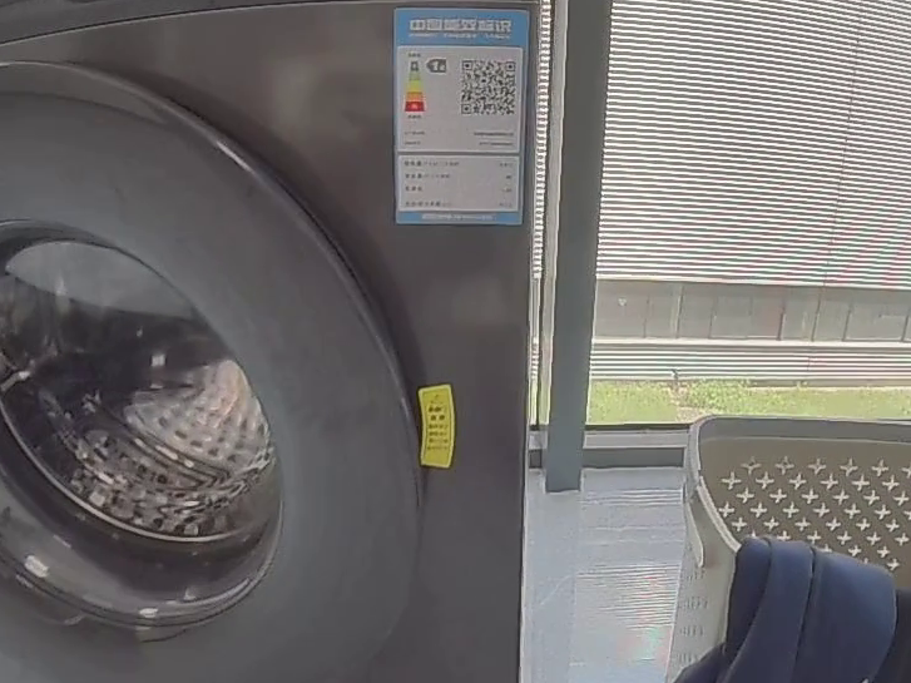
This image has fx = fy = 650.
10 cm wide hole, the blue-and-white label at (456, 55) pass or not yes
Report the longest visible dimension of the blue-and-white label at (456, 55). [cm] No need to be exact. 11
Looking at this photo, is the washing machine at (139, 122) or the small yellow sticker at (431, 396) farther from where the picture was taken? small yellow sticker
Any idea how far the small yellow sticker at (431, 396) is from the blue-and-white label at (456, 55) in cm? No need to be exact. 19
